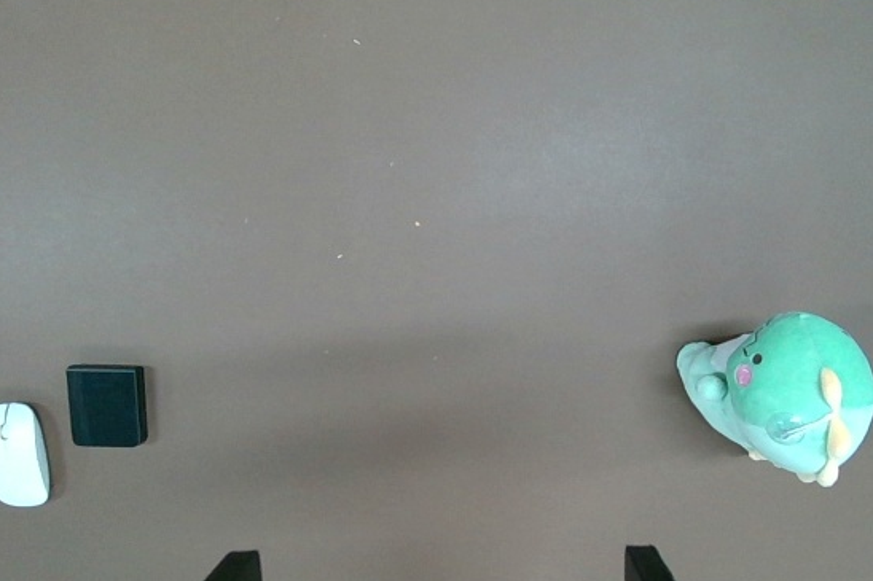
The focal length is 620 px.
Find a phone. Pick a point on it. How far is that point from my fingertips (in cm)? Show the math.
Where the fingertips would meet: pixel (444, 559), depth ≈ 16.4 cm
Phone: pixel (105, 405), depth ≈ 62.0 cm
Forward = object depth - fingertip depth = 62.0 - 16.4 = 45.6 cm
Right of the fingertips ≈ -37.3 cm
Down from the fingertips ≈ 1.1 cm
Distance = √(forward² + right² + down²) = √(45.6² + (-37.3)² + 1.1²) = 58.9 cm
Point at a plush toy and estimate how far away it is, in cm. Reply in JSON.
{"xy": [800, 390], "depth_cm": 43.7}
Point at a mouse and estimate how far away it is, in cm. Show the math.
Pixel: (15, 454)
Opposite edges: (6, 404), (21, 506)
Apparent span = √((21 - 6)² + (506 - 404)²) = 103 px
True span ≈ 11.1 cm
Distance = focal length · true span / apparent span = 620 · 11.1 / 103 = 66.8 cm
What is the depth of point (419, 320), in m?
0.61
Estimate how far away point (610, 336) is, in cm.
60.6
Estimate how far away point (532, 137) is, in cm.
57.8
